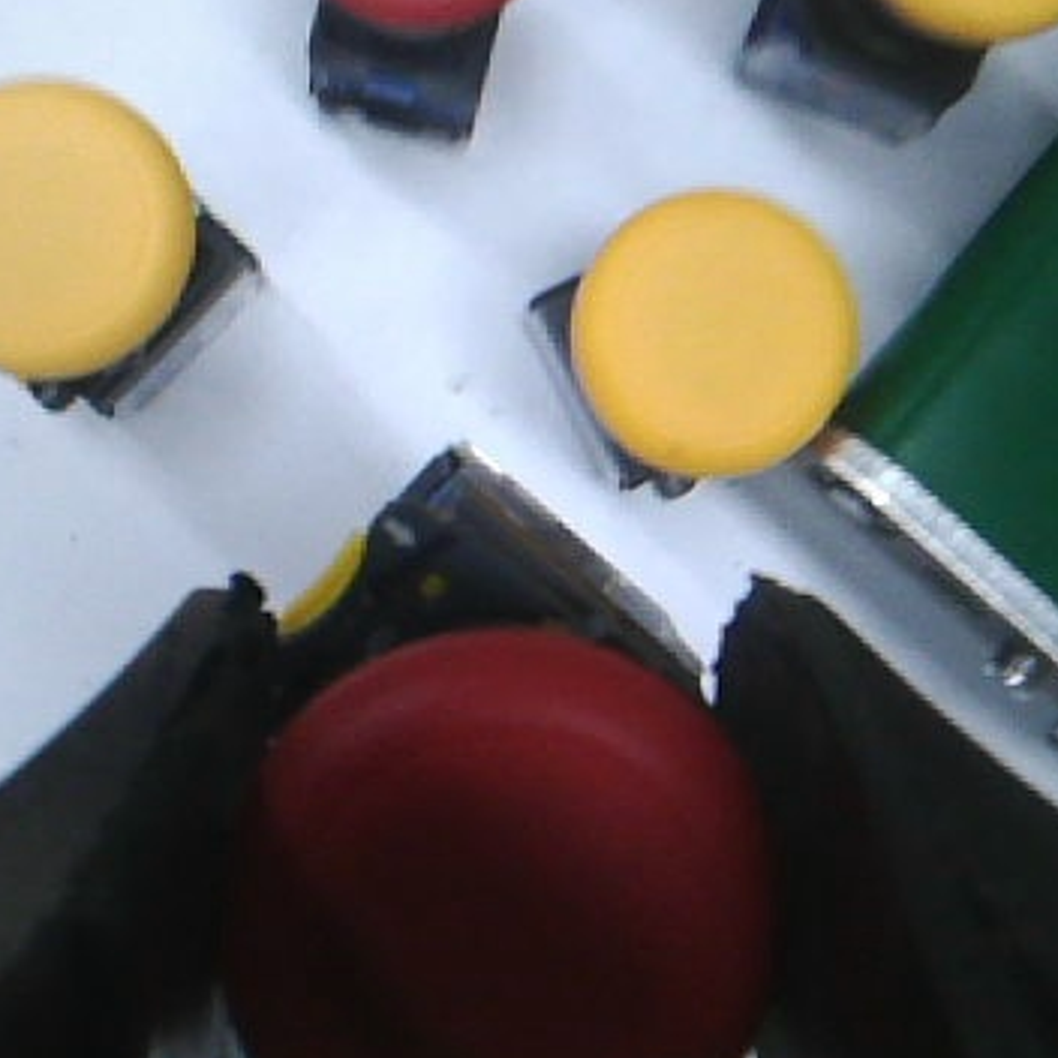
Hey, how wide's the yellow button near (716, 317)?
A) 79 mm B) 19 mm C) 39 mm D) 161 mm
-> C
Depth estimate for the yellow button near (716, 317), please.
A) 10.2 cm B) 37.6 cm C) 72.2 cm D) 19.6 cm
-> D
